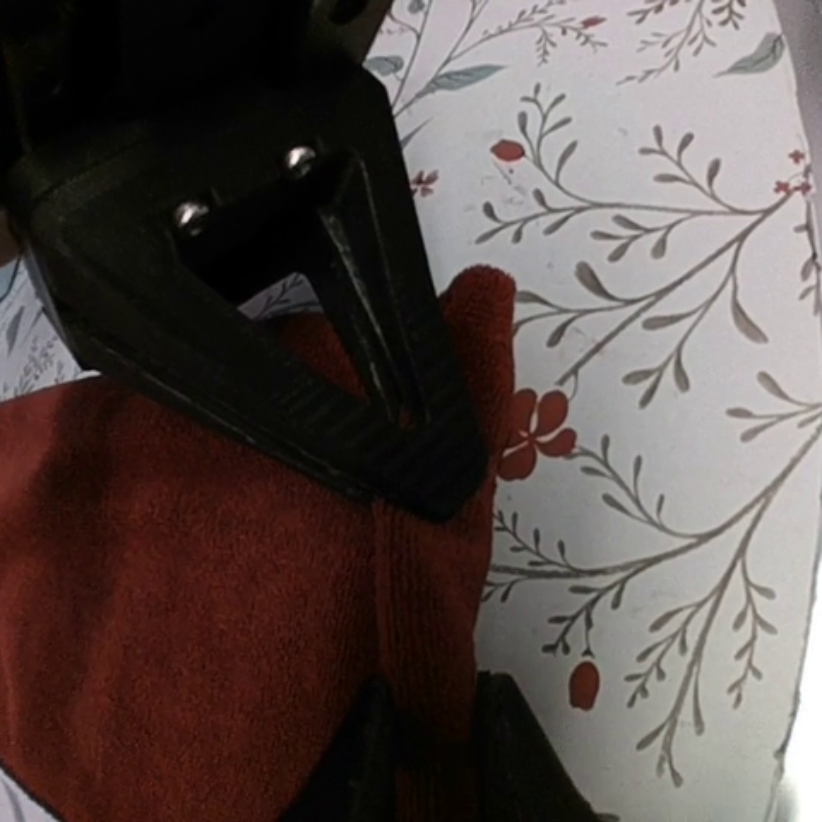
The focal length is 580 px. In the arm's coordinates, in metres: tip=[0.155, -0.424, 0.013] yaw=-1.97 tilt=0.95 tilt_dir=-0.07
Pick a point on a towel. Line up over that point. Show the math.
Towel: at (142, 608)
Spot straight below the gripper: (438, 698)
Offset right in the picture: about -0.086 m
Offset up in the picture: about 0.016 m
Picture right, in the arm's axes = (cos(yaw), sin(yaw)) = (cos(-1.97), sin(-1.97)) = (-0.389, -0.921)
Picture up, in the arm's axes = (-sin(yaw), cos(yaw)) = (0.921, -0.389)
Move = offset right * picture right + offset up * picture up = -0.086 * (-0.389, -0.921) + 0.016 * (0.921, -0.389) = (0.048, 0.073) m
New position = tip + move = (0.155, -0.424) + (0.048, 0.073) = (0.203, -0.351) m
Length of the move = sqrt(0.048^2 + 0.073^2) = 0.087 m
Lined up to begin with (within 0.02 m)? 0.087 >= 0.02, so no
